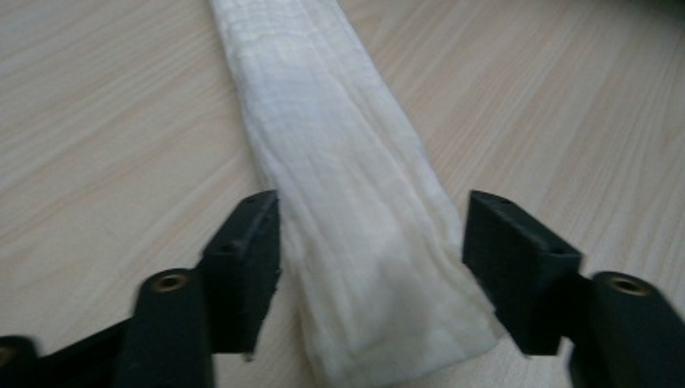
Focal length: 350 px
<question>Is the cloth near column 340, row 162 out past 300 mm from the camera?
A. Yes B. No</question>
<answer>B</answer>
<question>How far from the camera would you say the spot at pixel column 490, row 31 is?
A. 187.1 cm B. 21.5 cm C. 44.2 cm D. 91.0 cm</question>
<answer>B</answer>
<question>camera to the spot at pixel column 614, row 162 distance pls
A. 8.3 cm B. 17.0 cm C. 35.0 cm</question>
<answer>B</answer>
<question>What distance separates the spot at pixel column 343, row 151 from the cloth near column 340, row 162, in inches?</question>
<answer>0.3 in.</answer>
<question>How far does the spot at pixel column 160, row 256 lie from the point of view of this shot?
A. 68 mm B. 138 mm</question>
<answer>B</answer>
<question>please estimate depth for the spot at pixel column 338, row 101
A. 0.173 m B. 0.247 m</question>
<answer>A</answer>
